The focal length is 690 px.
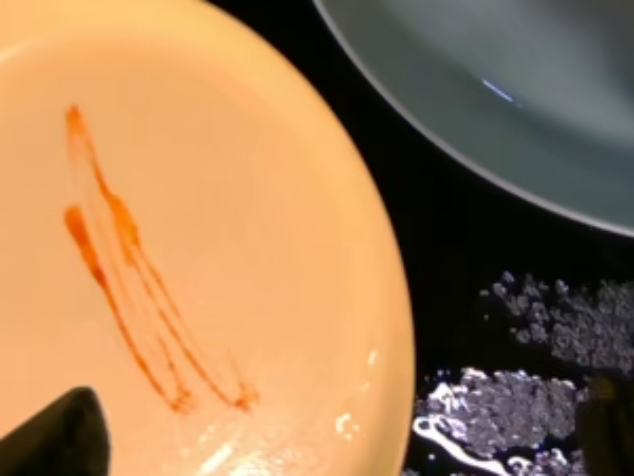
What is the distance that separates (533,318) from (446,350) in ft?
0.077

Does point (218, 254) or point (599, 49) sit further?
point (218, 254)

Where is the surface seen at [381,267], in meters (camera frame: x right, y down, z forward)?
(0.015, 0.007, 0.160)

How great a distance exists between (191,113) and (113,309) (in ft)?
0.203

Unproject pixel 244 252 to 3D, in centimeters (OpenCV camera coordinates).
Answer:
(-1.9, 0.4, 18.0)

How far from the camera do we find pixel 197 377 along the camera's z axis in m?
0.192

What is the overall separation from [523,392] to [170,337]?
9.4cm

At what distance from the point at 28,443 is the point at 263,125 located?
10.6 centimetres

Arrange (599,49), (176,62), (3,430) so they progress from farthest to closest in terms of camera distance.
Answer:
1. (3,430)
2. (176,62)
3. (599,49)

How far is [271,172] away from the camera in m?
0.172

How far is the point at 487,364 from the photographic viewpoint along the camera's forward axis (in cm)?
17.3

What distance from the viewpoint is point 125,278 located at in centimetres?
19.4

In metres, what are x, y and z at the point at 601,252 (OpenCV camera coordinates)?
(0.065, 0.003, 0.157)

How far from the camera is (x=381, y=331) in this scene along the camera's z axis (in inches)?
6.49

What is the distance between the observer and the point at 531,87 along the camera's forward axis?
15.2cm

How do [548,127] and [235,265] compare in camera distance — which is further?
[235,265]

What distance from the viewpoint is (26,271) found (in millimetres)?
205

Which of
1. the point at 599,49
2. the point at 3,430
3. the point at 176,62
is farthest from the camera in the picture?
the point at 3,430

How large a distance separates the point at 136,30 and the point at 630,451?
147mm

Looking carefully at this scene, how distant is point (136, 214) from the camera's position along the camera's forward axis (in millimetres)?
189

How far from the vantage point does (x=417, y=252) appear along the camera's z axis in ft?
0.565

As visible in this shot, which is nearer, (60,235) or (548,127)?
(548,127)

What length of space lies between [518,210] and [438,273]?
25 millimetres
